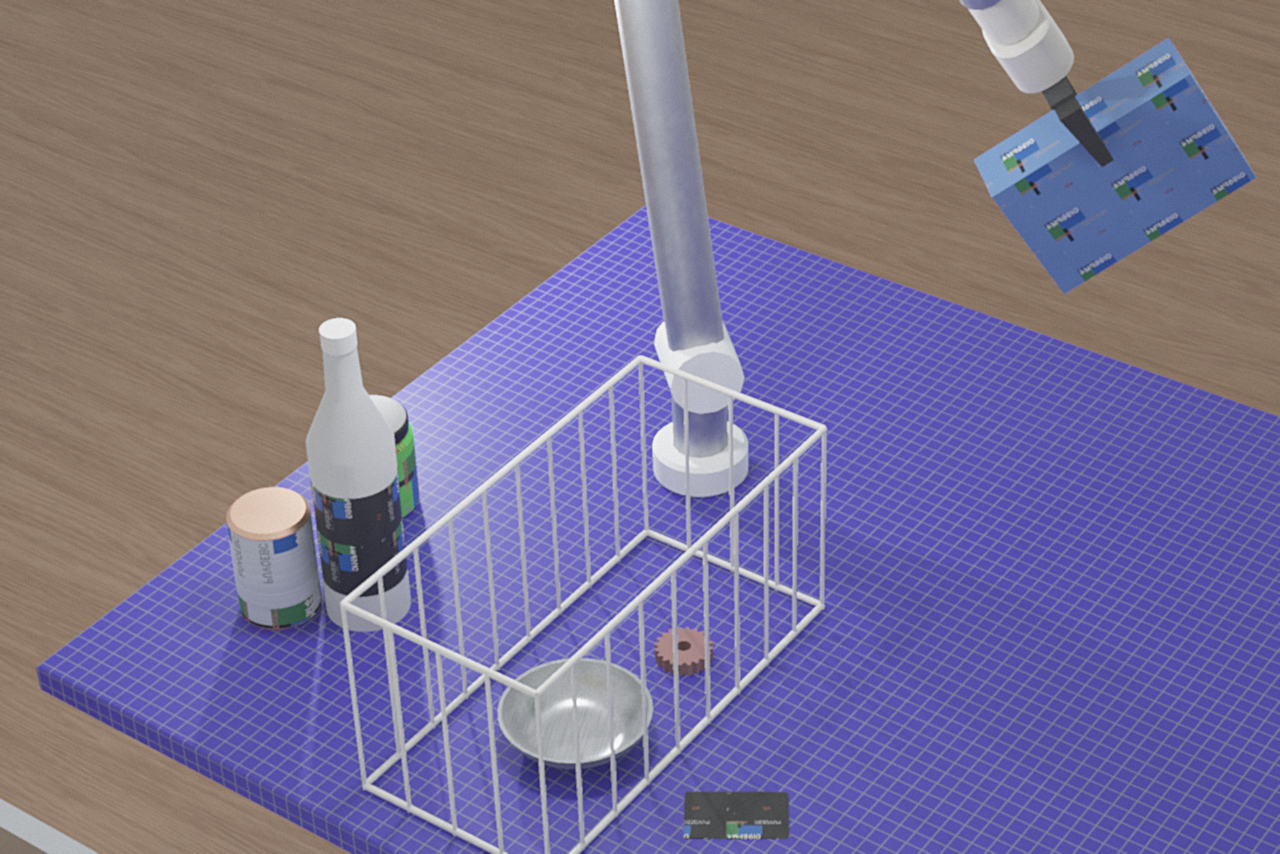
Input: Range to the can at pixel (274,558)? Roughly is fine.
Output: Roughly 2.4 m
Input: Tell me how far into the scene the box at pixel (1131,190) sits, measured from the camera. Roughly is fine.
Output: Roughly 2.5 m
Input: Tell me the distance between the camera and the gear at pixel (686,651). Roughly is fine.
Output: Roughly 2.4 m
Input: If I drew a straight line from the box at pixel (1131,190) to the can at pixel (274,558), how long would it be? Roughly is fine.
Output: Roughly 0.8 m
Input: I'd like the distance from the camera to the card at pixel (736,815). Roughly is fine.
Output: Roughly 2.2 m
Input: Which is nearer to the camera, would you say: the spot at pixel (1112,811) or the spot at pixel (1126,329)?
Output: The spot at pixel (1112,811)
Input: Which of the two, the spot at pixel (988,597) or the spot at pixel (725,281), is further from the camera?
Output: The spot at pixel (725,281)
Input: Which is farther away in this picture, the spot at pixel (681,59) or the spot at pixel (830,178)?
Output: The spot at pixel (830,178)
